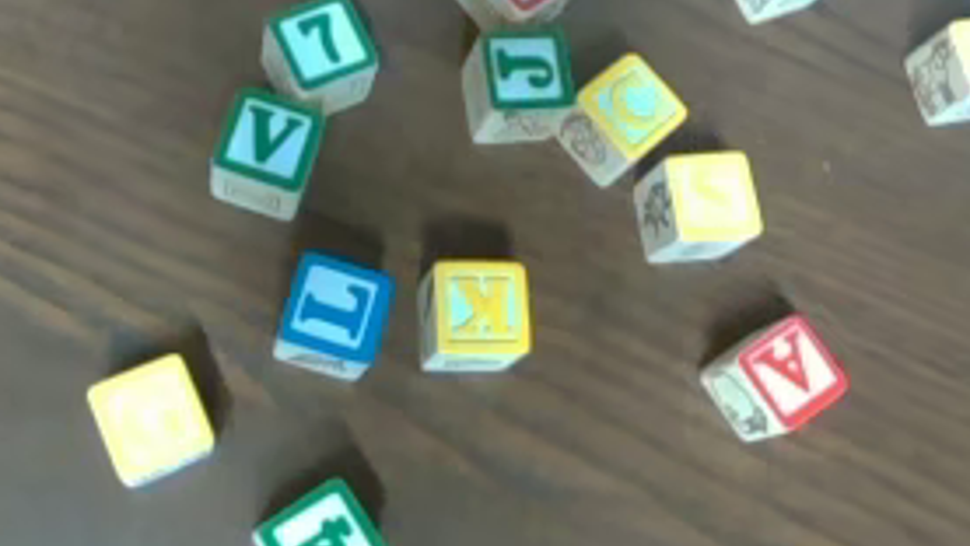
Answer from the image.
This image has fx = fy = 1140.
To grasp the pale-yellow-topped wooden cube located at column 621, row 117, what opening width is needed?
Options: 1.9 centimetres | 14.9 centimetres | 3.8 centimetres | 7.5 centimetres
3.8 centimetres
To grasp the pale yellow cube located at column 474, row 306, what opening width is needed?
3.3 centimetres.
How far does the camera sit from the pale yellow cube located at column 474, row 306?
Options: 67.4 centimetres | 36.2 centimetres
36.2 centimetres
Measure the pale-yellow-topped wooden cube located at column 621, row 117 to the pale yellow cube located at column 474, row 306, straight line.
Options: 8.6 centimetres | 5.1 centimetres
8.6 centimetres
